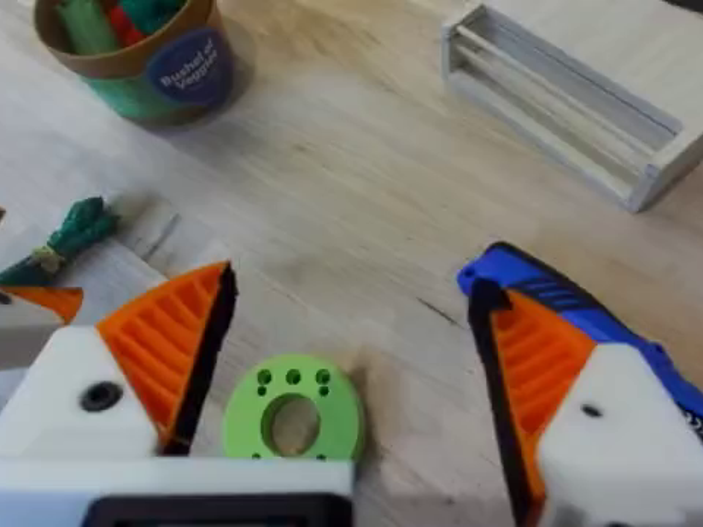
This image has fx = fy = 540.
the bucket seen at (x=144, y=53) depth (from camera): 37.5 cm.
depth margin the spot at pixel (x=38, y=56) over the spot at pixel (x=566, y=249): 17.4 cm.
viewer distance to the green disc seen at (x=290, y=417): 34.4 cm.
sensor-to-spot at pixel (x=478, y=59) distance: 41.1 cm.
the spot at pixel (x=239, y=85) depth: 47.1 cm.
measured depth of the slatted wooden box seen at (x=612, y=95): 35.0 cm.
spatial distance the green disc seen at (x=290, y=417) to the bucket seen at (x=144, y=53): 27.3 cm.
